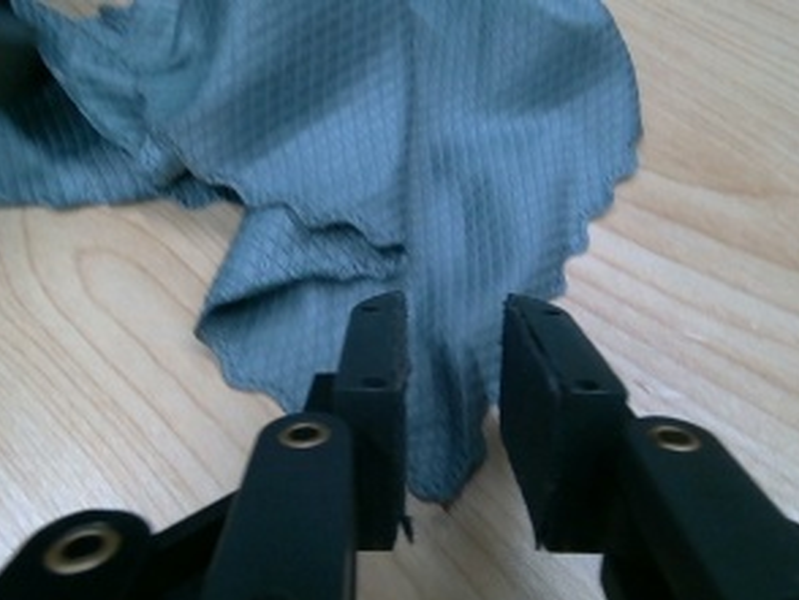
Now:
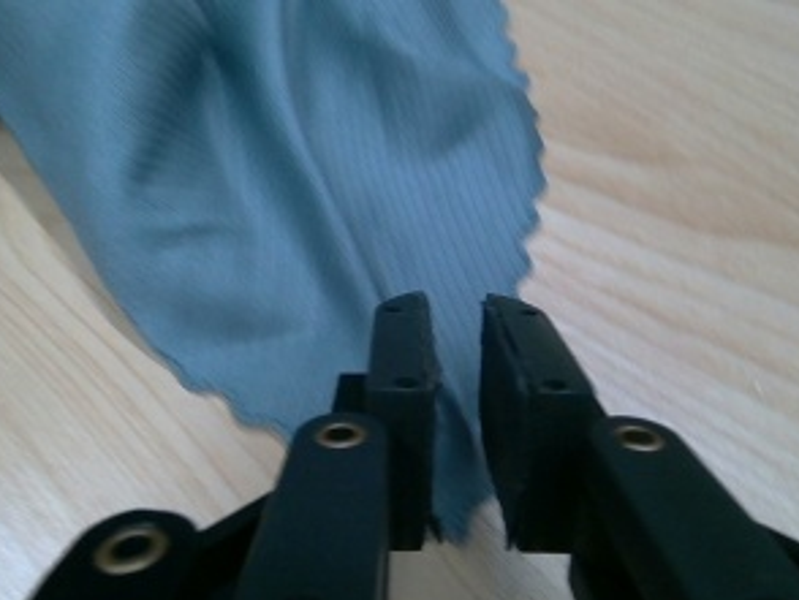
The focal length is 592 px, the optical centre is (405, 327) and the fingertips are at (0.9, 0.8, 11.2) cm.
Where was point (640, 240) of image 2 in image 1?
[746, 287]
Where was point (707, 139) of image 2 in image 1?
out of view
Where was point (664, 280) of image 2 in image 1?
[776, 337]
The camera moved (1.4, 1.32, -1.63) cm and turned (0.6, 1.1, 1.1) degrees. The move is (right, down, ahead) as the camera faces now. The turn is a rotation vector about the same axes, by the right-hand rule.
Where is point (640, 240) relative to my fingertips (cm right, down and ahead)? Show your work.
In image 1: (746, 287)
Lens distortion: small
Corrected for the turn = (746, 287) rotated by (-0.6, -1.1, -1.1) degrees = (730, 287)
Shift in x = 730 − 640 = 90 px
Pixels from centre = 730 − 405 = 325 px
Depth = (focal length × move right − pixels from centre × move ahead) ÷ shift = (592 × 1.4 − 325 × (-1.63)) ÷ 90 = (828.8 − (-529.75)) ÷ 90 = 1358.55 ÷ 90 = 15.1 cm
Right of the camera = (x − centre x) × depth ÷ focal length = (640 − 405) × 15.1 ÷ 592 = 6.0 cm
Down from the camera = (y − centre y) × depth ÷ focal length = (240 − 327) × 15.1 ÷ 592 = -2.2 cm
From the fingertips = (right, down, depth) − fingertips = (6.0, -2.2, 15.1) − (0.9, 0.8, 11.2) = (5.1, -3.0, 3.9) cm
Between the fingers? no
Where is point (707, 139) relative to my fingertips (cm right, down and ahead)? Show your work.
In image 1: out of view, so can't triangulate
Estimated depth ≈ 16.6 cm
Right of the camera = (x − centre x) × depth ÷ focal length = (707 − 405) × 16.6 ÷ 592 = 8.5 cm
Down from the camera = (y − centre y) × depth ÷ focal length = (139 − 327) × 16.6 ÷ 592 = -5.3 cm
From the fingertips = (right, down, depth) − fingertips = (8.5, -5.3, 16.6) − (0.9, 0.8, 11.2) = (7.6, -6.1, 5.4) cm
Between the fingers? no
